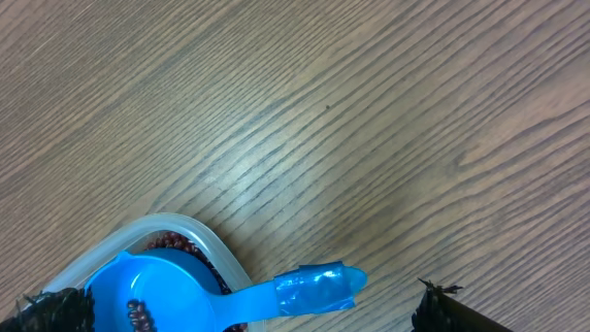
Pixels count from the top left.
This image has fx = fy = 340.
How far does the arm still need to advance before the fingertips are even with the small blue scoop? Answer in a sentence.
The axial distance from the jaws to the small blue scoop is 11.4cm.
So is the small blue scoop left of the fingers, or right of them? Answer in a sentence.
To reach the small blue scoop, the hand has to go left.
